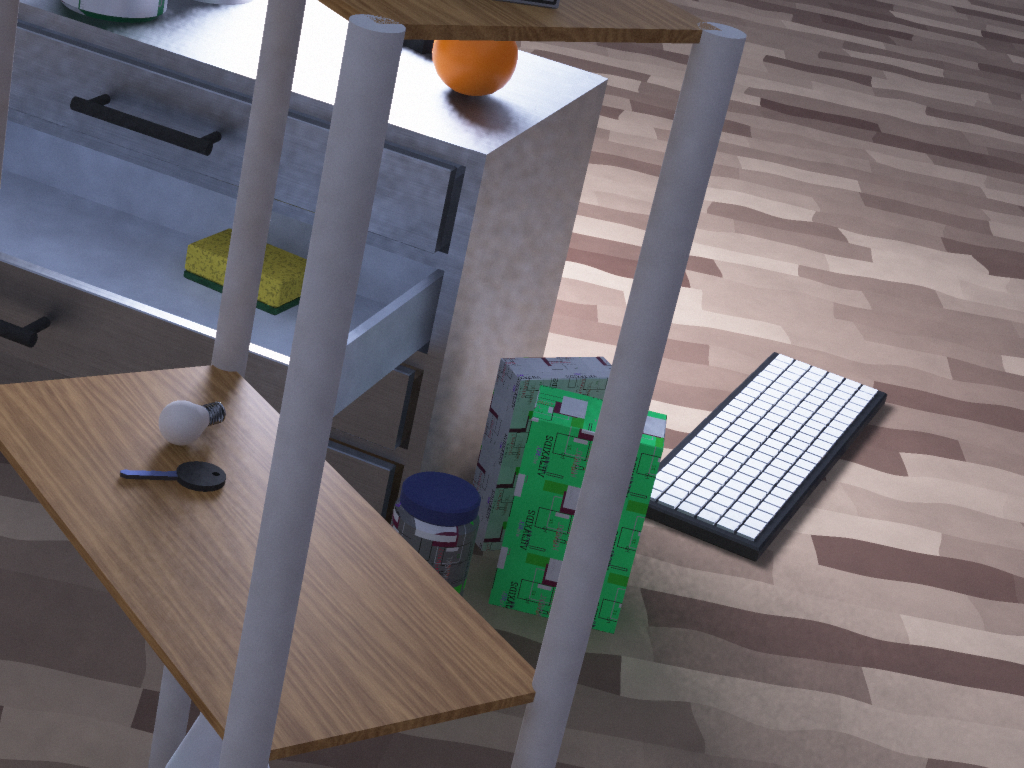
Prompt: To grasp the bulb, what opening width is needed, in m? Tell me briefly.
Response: Somewhere near 0.02 m.

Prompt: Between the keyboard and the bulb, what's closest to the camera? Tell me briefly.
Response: The bulb is closer.

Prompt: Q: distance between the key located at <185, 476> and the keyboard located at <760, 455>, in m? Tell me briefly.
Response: Looks like 0.97 m.

